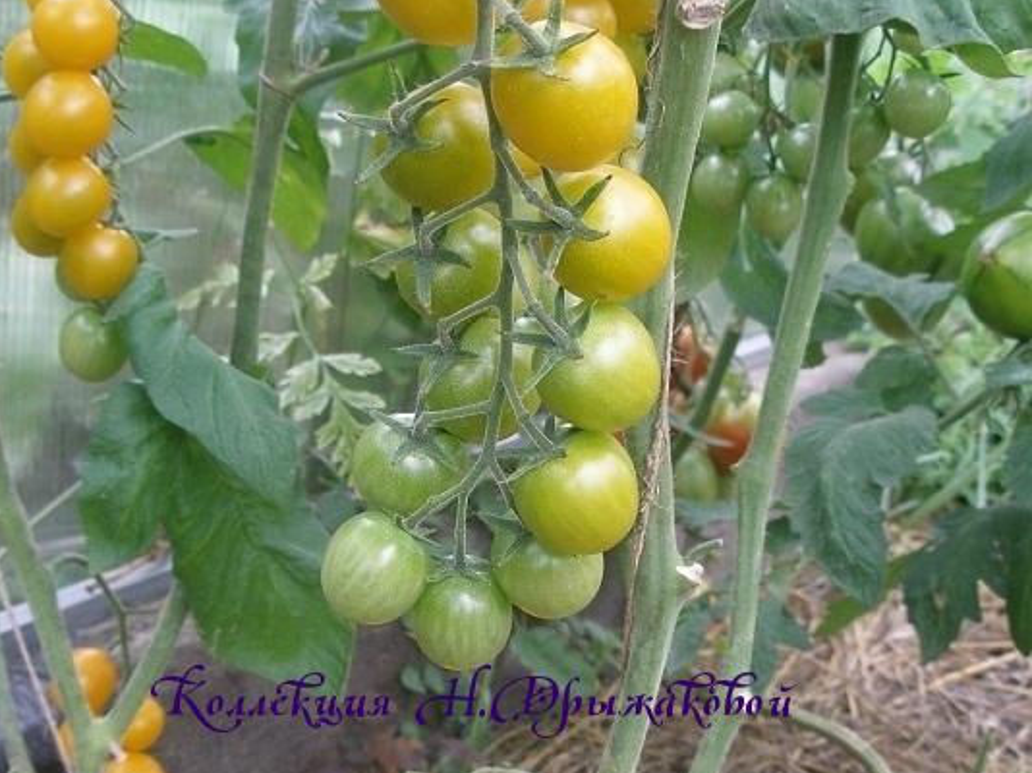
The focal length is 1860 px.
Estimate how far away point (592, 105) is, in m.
0.34
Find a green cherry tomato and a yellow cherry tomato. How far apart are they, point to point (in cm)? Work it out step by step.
Green cherry tomato: at (605, 373), depth ≈ 36.2 cm
Yellow cherry tomato: at (619, 236), depth ≈ 35.4 cm
Offset across the image ≈ 2.6 cm
Depth offset = 36.2 - 35.4 = 0.8 cm
Straight-line distance = √(offset across the image² + depth offset²) = √(2.6² + 0.8²) = 2.7 cm
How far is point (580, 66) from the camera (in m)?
0.34
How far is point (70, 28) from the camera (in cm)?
50.0
